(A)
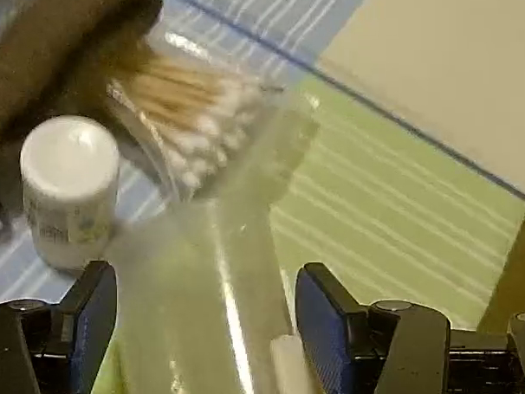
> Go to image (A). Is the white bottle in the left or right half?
Left
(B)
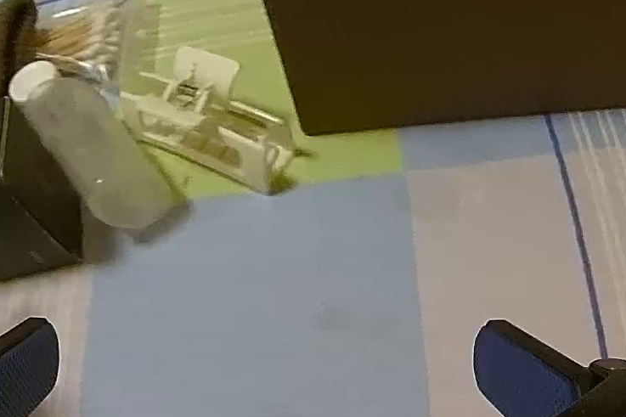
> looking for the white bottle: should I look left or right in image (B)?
Left
